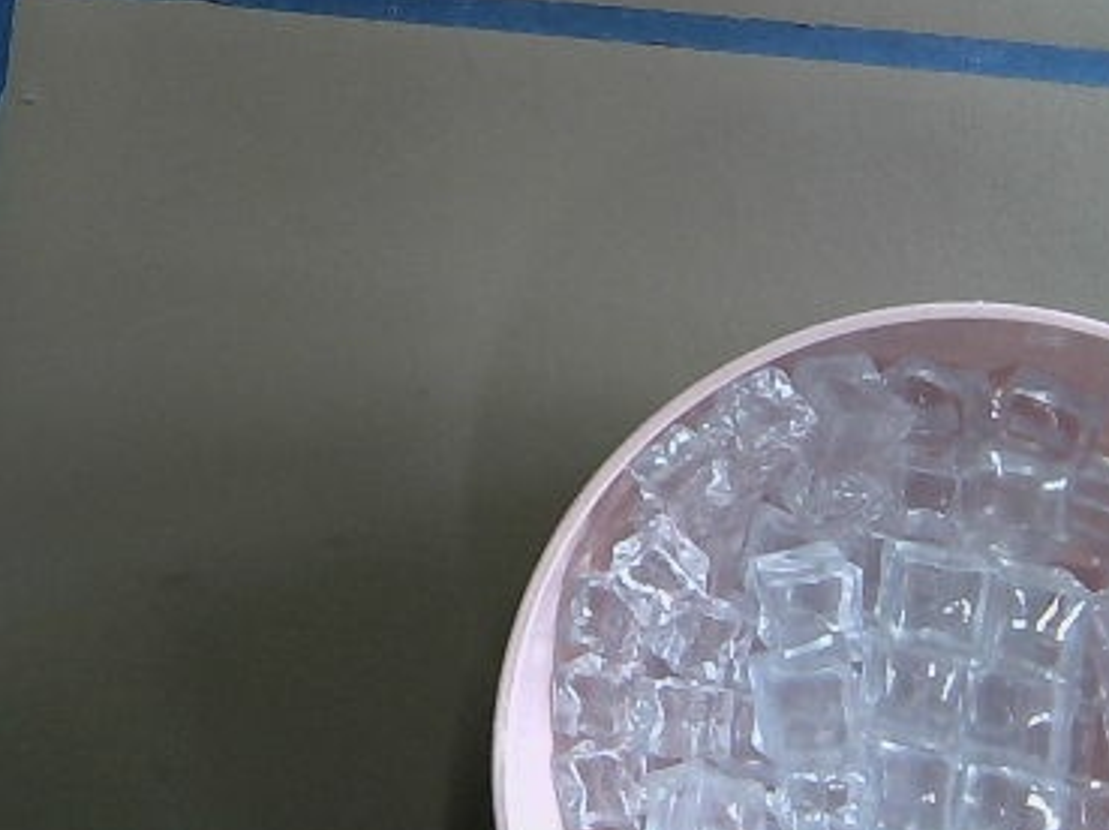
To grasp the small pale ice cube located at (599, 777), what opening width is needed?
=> approx. 21 millimetres
